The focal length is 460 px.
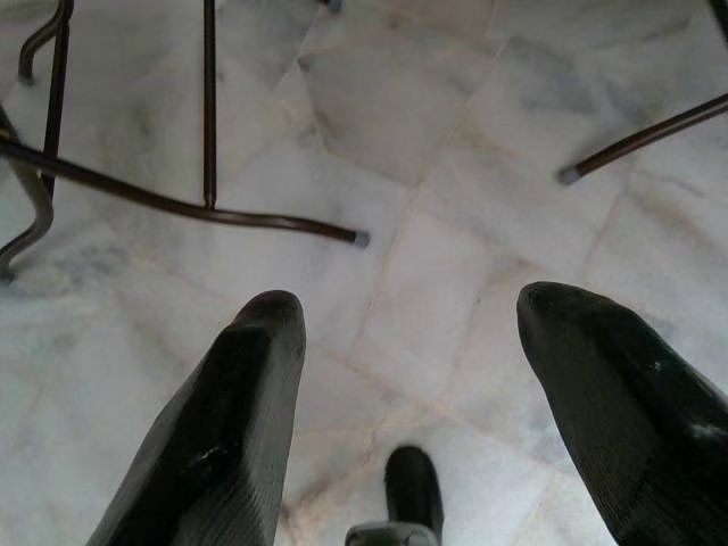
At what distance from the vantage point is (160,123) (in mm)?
850

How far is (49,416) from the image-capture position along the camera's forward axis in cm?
72.5

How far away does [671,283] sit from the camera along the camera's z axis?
657 millimetres

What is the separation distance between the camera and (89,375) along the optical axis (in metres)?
0.733

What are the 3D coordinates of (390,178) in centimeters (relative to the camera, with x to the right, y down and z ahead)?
(4.4, -14.9, 75.5)

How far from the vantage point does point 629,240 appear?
0.680 m

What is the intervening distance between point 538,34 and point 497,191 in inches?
12.99

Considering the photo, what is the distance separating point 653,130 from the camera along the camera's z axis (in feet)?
2.072

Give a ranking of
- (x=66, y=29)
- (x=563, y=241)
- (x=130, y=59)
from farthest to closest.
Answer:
(x=130, y=59) > (x=66, y=29) > (x=563, y=241)

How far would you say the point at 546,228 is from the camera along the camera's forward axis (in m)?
0.698

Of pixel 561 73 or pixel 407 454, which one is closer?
pixel 407 454

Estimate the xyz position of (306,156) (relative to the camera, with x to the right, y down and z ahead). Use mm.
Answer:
(-100, -194, 791)

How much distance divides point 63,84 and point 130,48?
7.90 inches

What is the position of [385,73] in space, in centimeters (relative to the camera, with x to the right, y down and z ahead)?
(3.8, -35.1, 82.0)

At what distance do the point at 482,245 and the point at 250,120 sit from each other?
46.9cm

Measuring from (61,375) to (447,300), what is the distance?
0.632 metres

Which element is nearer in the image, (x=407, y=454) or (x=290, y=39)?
(x=407, y=454)

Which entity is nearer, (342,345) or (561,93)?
(342,345)

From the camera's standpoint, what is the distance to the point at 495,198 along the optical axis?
0.721m

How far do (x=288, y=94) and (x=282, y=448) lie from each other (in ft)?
2.747

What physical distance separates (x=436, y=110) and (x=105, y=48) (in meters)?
0.673

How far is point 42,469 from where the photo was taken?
0.703 meters

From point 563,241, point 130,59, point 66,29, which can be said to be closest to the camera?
point 563,241
